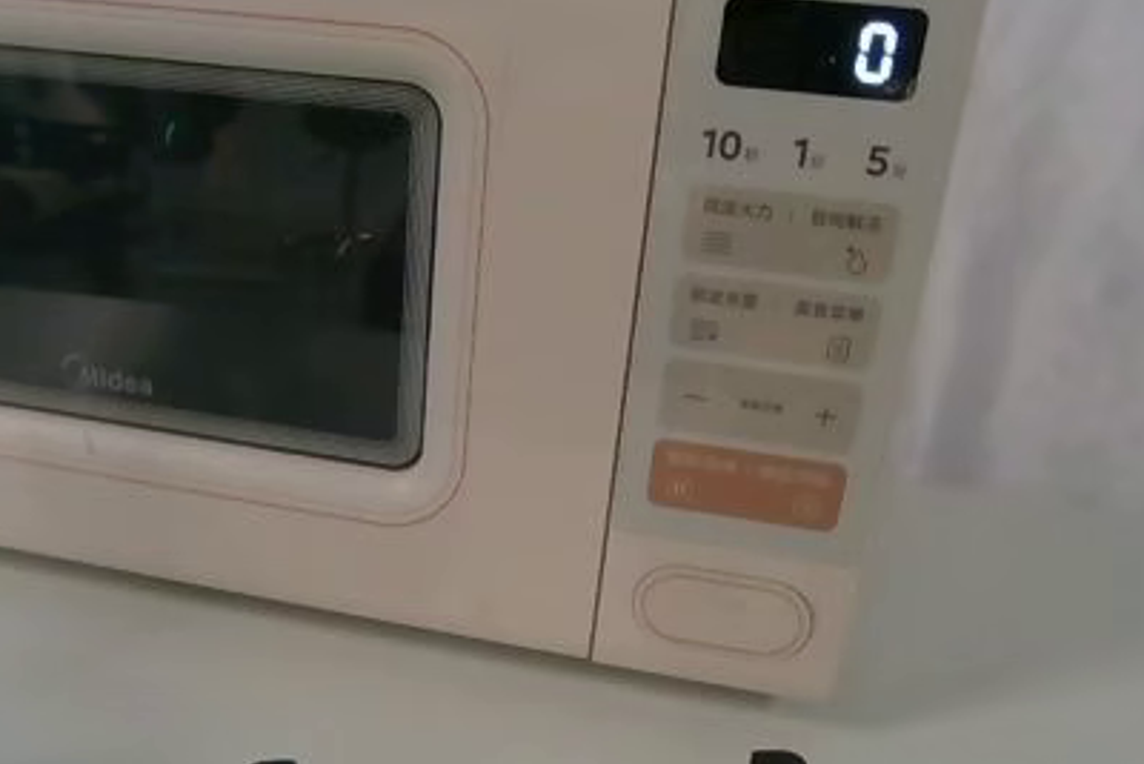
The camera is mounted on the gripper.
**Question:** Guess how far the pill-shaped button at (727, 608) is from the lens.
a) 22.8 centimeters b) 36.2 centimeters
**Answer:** b) 36.2 centimeters

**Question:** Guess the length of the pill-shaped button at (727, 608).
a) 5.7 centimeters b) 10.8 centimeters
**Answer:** a) 5.7 centimeters

